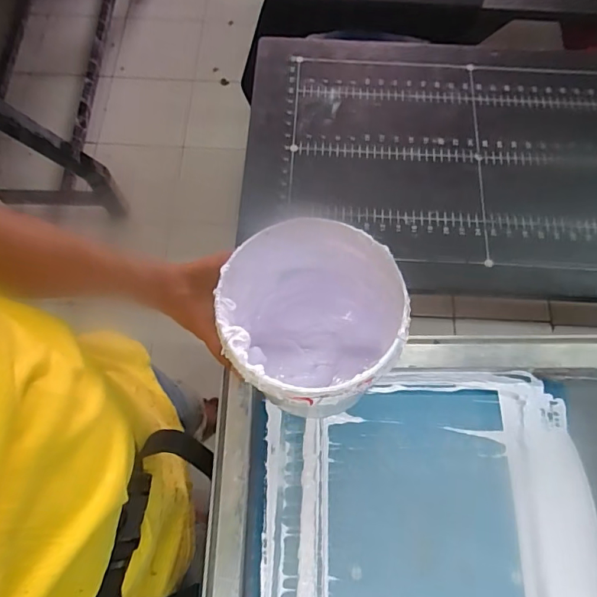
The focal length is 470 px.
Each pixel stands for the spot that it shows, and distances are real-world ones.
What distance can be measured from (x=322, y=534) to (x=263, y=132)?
50.9 centimetres

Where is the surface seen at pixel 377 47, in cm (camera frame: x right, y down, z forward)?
(11.6, -36.4, 69.4)

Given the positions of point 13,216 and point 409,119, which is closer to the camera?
point 13,216

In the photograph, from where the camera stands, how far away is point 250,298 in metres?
0.370

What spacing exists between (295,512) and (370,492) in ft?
0.259

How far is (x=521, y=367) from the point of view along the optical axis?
0.473m

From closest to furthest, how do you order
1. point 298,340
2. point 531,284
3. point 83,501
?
1. point 83,501
2. point 298,340
3. point 531,284

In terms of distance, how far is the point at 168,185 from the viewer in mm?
1618

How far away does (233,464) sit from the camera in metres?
0.469

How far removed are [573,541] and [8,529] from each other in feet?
1.539

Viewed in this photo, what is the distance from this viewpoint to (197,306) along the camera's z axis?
37.9 centimetres

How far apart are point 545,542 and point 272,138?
569 millimetres

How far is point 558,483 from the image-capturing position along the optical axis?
457 millimetres

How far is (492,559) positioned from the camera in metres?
0.434

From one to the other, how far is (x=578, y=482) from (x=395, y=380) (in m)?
0.204

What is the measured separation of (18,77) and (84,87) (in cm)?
29.2

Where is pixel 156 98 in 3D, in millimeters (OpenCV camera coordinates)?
(-484, -684, 1654)

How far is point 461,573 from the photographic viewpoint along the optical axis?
431mm

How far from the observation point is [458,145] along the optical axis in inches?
24.60

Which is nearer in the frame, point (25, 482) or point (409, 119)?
point (25, 482)

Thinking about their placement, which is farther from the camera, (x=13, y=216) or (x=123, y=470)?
(x=13, y=216)

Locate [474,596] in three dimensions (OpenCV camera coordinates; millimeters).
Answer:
(164, 277, 423)

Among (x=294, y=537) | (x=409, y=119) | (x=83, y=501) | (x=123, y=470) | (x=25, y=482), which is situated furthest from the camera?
(x=409, y=119)
